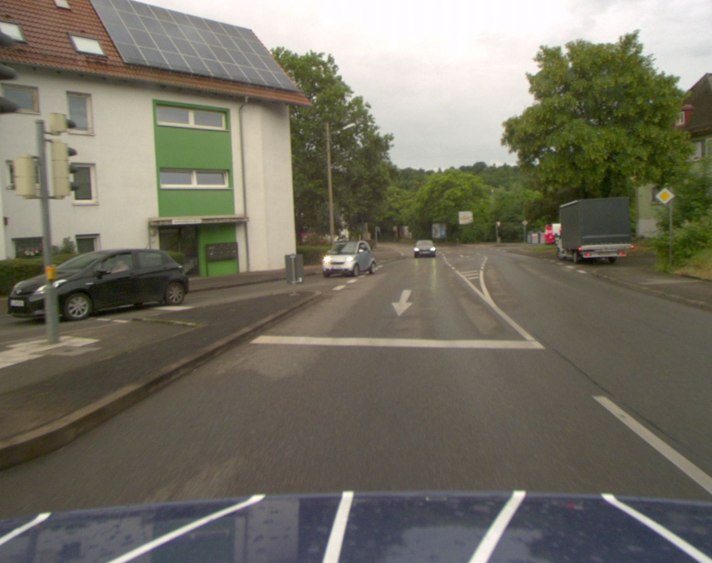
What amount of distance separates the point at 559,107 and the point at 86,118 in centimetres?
2546

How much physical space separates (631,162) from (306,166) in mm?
22124

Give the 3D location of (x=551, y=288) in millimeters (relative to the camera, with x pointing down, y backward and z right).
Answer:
(188, -15585, 5897)

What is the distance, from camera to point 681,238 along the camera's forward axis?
16.2 metres

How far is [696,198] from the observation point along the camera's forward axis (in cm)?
1879

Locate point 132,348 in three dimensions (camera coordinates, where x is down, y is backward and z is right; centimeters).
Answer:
(100, -768, -339)

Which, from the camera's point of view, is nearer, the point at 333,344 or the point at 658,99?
the point at 333,344

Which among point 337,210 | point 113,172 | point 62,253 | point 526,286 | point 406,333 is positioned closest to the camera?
point 406,333

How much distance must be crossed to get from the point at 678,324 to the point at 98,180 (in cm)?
1947

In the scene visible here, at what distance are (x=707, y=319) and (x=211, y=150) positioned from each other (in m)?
19.6

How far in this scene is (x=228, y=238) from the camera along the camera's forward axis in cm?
2359

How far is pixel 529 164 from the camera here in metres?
32.7

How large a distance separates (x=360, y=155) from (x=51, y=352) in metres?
35.2

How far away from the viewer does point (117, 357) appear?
712 centimetres

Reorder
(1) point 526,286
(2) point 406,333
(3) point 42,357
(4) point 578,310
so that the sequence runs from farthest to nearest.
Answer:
(1) point 526,286 > (4) point 578,310 > (2) point 406,333 > (3) point 42,357

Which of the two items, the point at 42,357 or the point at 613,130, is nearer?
the point at 42,357

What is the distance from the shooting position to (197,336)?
800cm

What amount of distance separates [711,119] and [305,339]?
37.7m

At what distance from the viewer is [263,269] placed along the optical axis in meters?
25.1

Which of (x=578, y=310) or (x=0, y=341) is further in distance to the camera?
(x=578, y=310)

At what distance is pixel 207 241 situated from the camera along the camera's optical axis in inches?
901

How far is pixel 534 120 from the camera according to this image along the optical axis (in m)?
29.9

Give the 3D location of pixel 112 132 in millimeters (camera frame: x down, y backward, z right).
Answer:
(-5952, -19633, -9800)
